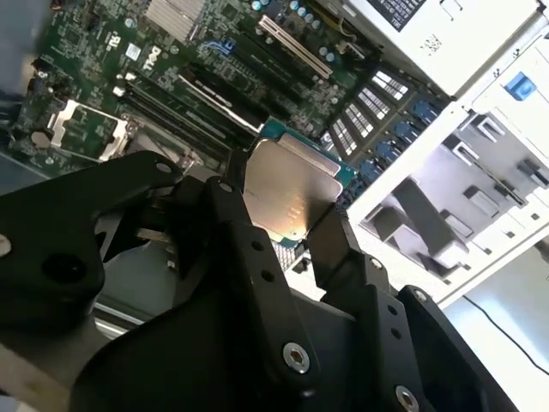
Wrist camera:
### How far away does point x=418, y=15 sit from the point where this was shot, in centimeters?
20.2 cm or so.

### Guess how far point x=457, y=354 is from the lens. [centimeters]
Roughly 9.2 cm from the viewpoint.

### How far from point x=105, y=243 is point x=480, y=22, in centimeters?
The distance is about 23.8 cm.

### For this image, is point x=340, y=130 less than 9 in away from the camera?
no

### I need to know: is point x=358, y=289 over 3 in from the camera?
yes

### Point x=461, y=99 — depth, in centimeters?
Looks like 22.5 cm.

